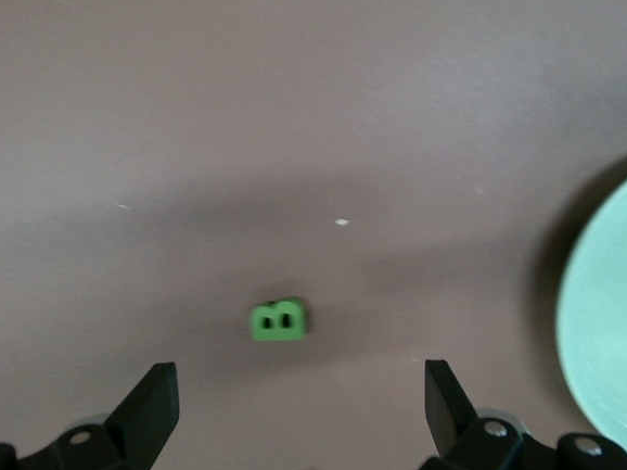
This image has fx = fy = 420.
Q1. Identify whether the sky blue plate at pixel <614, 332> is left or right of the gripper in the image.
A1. right

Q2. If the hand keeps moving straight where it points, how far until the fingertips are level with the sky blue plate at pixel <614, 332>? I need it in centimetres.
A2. 7.7

